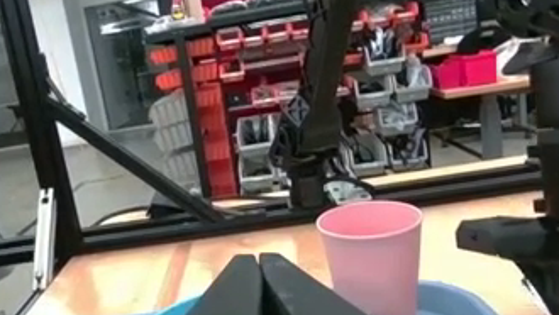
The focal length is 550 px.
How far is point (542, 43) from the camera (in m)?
0.377
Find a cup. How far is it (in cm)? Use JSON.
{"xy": [365, 265], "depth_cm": 41.0}
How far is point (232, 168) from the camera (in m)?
2.675
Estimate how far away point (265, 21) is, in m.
2.442
